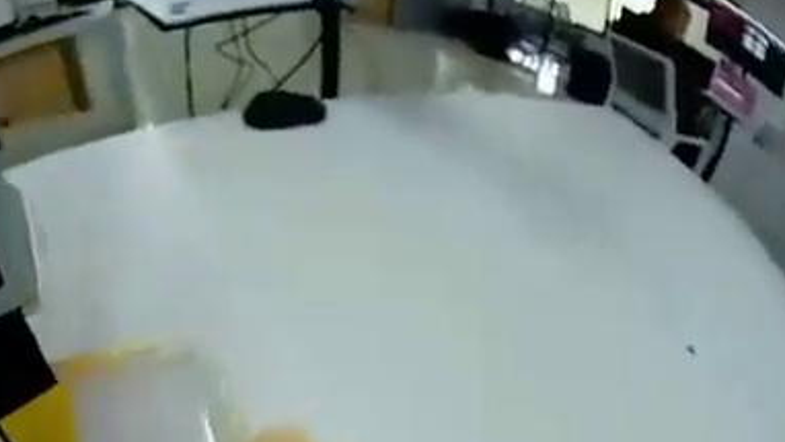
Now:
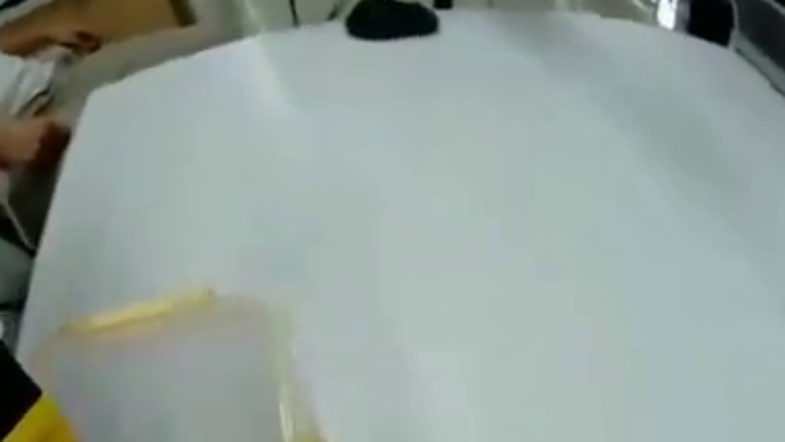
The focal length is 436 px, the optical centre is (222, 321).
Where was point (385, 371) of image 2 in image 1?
[298, 406]
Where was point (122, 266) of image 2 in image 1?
[49, 332]
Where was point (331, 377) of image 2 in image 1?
[253, 415]
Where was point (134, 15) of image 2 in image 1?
[36, 97]
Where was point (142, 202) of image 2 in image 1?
[64, 275]
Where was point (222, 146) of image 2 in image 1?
[136, 226]
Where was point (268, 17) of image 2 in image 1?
[161, 106]
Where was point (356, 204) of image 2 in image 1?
[259, 273]
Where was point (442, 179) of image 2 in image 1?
[332, 248]
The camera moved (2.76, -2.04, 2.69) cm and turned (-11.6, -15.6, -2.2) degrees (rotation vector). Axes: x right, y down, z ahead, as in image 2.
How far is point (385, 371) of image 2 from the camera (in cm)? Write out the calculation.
Same point in image 1: (298, 406)
Lens distortion: too large to triangulate
Depth by eye ≈ 19.3 cm
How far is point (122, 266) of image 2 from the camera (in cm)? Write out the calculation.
Same point in image 1: (49, 332)
Lens distortion: too large to triangulate
Depth by eye ≈ 28.0 cm
